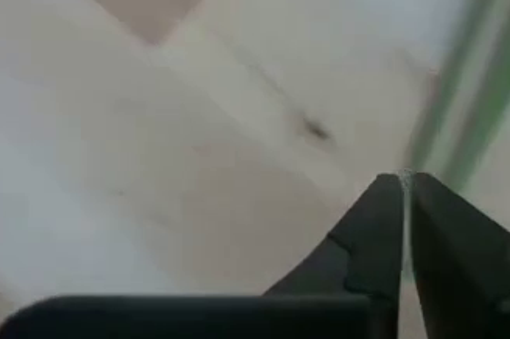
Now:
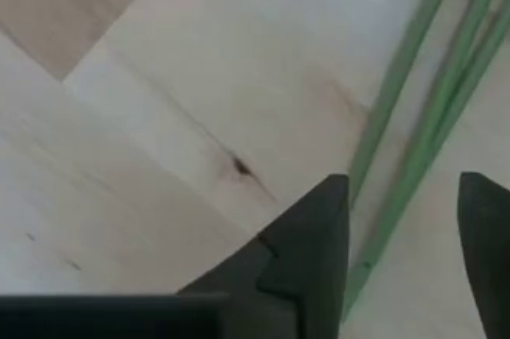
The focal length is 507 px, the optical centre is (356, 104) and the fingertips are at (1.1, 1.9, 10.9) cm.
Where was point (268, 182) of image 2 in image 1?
[341, 141]
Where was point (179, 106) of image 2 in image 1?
[260, 73]
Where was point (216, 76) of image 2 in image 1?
[294, 46]
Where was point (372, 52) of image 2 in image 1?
[437, 22]
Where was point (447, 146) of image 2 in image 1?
out of view
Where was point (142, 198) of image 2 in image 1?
[224, 159]
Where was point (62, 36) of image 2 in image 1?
[156, 11]
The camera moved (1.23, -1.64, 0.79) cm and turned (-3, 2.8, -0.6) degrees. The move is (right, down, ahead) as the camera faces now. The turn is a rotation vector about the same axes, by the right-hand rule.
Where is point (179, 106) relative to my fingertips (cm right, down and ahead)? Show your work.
Same point in image 1: (260, 73)
Lens distortion: small
With the camera's turn undone = (260, 73) rotated by (3, -2.8, 0.6) degrees = (234, 45)
Shift in y = 45 - 106 = -61 px
Pixels from centre = 45 - 104 = -59 px
Depth = (focal length * move down - pixels from centre * move ahead) / shift = (507 * (-1.64) - (-59) * 0.79) / (-61) = (-831.48 - (-46.61)) / (-61) = -784.87 / (-61) = 12.9 cm
Right of the camera = (x - centre x) * depth / focal length = (179 - 356) * 12.9 / 507 = -4.5 cm
Down from the camera = (y - centre y) * depth / focal length = (106 - 104) * 12.9 / 507 = 0.1 cm
Offset = (right, down, depth) - fingertips = (-4.5, 0.1, 12.9) - (1.1, 1.9, 10.9) = (-5.6, -1.8, 2.0) cm
Would the fingertips close on that exact spot? no
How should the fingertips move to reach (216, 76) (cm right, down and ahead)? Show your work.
Same point in image 1: (294, 46)
Lens distortion: small
With the camera's turn undone = (294, 46) rotated by (3, -2.8, 0.6) degrees = (269, 18)
Shift in y = 18 - 76 = -58 px
Pixels from centre = 18 - 104 = -86 px
Depth = (focal length * move down - pixels from centre * move ahead) / shift = (507 * (-1.64) - (-86) * 0.79) / (-58) = (-831.48 - (-67.94)) / (-58) = -763.54 / (-58) = 13.2 cm
Right of the camera = (x - centre x) * depth / focal length = (216 - 356) * 13.2 / 507 = -3.6 cm
Down from the camera = (y - centre y) * depth / focal length = (76 - 104) * 13.2 / 507 = -0.7 cm
Offset = (right, down, depth) - fingertips = (-3.6, -0.7, 13.2) - (1.1, 1.9, 10.9) = (-4.7, -2.6, 2.3) cm
Would the fingertips close on that exact spot? no
